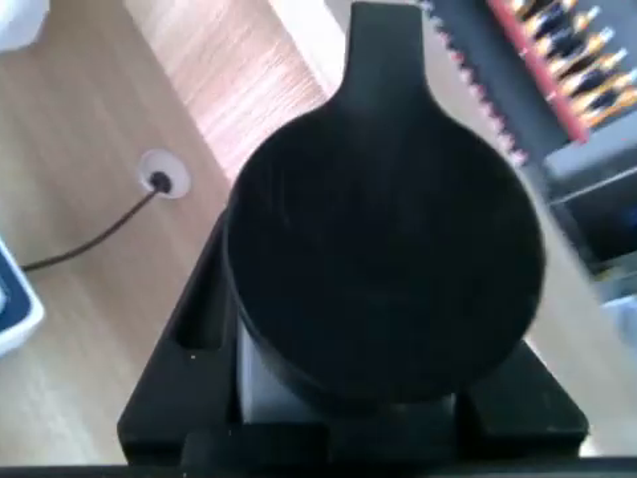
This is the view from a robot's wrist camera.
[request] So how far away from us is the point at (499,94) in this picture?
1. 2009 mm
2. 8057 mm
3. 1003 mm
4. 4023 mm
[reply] 1
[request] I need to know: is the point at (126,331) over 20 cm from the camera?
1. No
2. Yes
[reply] 2
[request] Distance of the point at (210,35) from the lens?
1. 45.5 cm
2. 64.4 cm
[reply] 1
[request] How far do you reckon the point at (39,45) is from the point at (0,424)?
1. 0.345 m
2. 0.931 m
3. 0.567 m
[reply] 1
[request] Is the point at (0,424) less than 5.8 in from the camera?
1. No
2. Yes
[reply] 1
